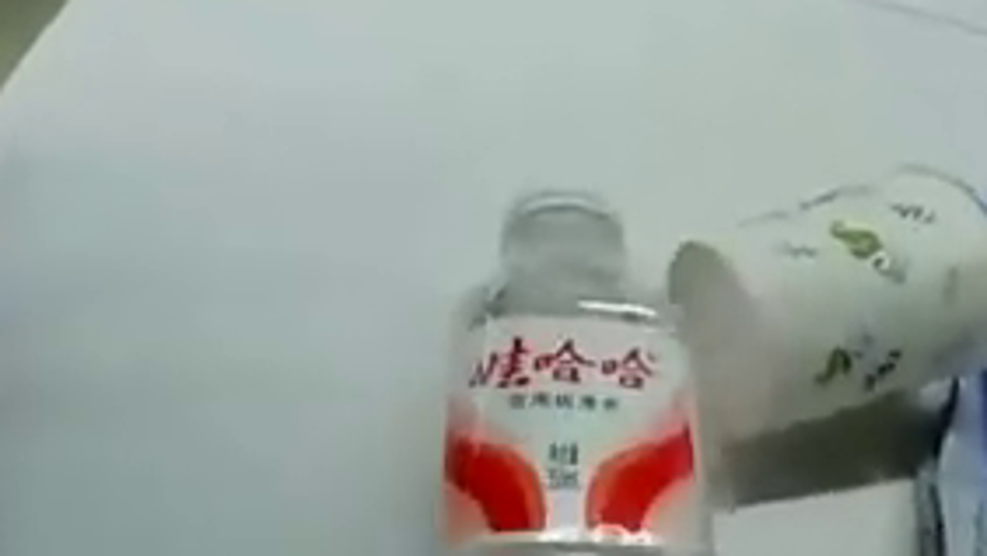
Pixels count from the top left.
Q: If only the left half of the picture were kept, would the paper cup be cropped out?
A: yes
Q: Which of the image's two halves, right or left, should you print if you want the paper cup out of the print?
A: left
